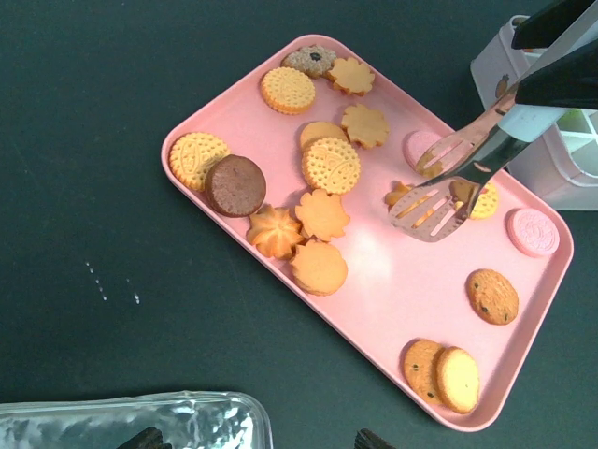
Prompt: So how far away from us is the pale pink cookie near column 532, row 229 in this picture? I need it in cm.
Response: 34.3

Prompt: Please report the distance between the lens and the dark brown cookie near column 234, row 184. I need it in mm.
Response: 285

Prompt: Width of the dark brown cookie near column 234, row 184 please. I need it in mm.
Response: 44

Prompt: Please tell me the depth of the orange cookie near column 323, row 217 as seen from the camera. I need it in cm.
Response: 30.0

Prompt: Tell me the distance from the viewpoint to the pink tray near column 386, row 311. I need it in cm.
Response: 29.5

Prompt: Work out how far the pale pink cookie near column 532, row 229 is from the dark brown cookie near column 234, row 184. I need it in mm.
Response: 257

